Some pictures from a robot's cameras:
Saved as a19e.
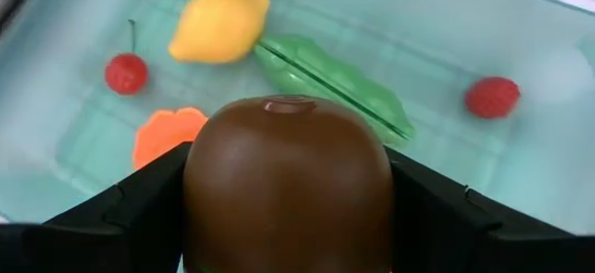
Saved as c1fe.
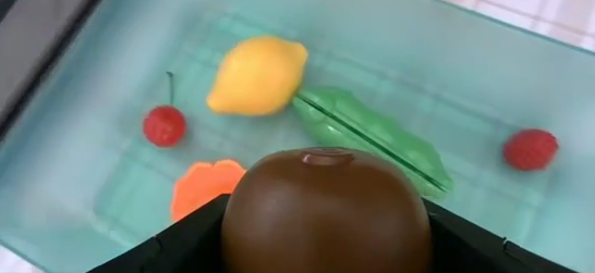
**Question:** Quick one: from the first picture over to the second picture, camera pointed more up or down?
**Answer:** up

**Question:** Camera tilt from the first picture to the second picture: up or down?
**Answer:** up

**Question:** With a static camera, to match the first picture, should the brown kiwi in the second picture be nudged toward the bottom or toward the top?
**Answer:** toward the top

